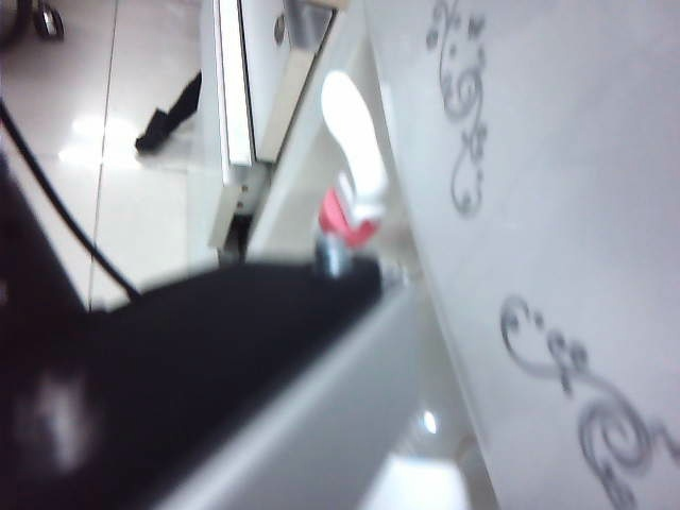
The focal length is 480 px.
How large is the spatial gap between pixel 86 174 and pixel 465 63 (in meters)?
1.072

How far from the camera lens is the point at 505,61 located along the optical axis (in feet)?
0.387

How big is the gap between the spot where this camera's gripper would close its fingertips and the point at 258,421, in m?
0.053

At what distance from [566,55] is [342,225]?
0.102m

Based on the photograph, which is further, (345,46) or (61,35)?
(61,35)

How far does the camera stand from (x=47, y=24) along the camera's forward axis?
1.137 metres

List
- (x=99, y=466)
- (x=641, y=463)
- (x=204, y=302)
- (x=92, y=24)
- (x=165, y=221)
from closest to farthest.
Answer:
1. (x=99, y=466)
2. (x=204, y=302)
3. (x=641, y=463)
4. (x=165, y=221)
5. (x=92, y=24)

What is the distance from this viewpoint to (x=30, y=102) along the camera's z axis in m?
1.063

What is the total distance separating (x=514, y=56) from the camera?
0.377 feet

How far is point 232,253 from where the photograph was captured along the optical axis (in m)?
0.620

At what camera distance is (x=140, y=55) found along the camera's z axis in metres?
1.256

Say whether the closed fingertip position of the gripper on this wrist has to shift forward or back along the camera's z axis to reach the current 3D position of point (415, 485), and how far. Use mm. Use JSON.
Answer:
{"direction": "forward", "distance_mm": 28}

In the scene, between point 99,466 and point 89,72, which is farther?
point 89,72

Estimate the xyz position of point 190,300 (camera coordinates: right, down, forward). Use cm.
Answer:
(-2.0, 0.6, 6.3)

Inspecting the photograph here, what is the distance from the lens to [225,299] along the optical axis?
2.51 inches

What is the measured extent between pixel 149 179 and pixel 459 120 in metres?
1.065

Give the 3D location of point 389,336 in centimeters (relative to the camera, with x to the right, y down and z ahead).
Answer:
(0.6, 1.2, 7.2)

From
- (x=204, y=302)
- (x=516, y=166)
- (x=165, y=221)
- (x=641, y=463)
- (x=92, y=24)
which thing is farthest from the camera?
(x=92, y=24)

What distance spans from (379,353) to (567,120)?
0.066 meters

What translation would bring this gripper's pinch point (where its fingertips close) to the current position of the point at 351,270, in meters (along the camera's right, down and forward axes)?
(0.010, -0.035, -0.022)

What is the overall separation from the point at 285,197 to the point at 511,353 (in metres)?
0.193

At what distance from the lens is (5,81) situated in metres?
1.066

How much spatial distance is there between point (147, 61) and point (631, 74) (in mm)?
1379

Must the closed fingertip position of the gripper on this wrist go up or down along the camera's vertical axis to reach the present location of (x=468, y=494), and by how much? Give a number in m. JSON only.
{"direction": "down", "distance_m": 0.027}

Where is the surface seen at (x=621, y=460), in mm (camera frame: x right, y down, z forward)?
(49, 37, 87)

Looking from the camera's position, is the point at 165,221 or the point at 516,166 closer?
the point at 516,166

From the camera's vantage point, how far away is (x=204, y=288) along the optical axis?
0.066 metres
